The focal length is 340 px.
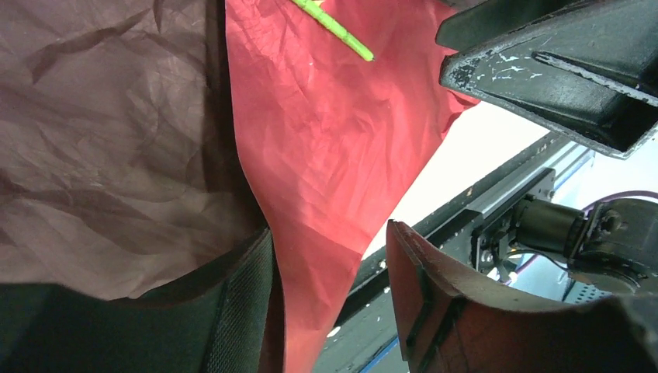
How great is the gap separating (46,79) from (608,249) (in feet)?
1.352

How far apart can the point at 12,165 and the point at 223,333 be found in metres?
0.095

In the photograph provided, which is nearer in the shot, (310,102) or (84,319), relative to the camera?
(84,319)

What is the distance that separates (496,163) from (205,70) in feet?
1.017

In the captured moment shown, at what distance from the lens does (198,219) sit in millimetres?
155

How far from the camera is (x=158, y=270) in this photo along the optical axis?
0.150 metres

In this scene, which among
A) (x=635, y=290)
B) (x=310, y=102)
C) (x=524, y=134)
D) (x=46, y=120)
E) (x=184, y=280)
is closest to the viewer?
(x=635, y=290)

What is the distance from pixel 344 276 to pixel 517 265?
366 mm

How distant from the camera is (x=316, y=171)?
0.569ft

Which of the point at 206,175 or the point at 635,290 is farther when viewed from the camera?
the point at 206,175

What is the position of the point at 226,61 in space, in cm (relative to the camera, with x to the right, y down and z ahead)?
(-4.6, -5.3, 14.2)

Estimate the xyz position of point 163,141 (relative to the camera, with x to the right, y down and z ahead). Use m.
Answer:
(-0.070, -0.018, 0.136)

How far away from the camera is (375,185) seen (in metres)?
0.210

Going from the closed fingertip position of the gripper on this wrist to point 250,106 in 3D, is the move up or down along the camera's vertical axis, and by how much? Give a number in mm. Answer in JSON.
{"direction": "up", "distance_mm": 53}

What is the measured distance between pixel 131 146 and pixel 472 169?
285 millimetres

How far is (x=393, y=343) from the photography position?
0.297m

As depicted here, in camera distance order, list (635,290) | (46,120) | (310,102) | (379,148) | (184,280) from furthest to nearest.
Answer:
(379,148)
(310,102)
(46,120)
(184,280)
(635,290)

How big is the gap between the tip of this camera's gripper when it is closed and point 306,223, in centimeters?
2.8

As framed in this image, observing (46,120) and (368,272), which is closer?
(46,120)

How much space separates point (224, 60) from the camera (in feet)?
0.465

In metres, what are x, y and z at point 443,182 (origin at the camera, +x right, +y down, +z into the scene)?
(0.094, -0.004, 0.290)

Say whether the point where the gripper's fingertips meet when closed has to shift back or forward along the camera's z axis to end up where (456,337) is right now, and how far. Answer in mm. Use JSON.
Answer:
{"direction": "back", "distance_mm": 81}

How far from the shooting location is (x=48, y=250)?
121mm

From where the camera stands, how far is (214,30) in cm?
13.6

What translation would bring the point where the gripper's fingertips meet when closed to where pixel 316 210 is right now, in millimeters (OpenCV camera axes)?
(-9, -7, 29)

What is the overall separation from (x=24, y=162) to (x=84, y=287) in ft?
0.174

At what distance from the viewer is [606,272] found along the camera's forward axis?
0.311 metres
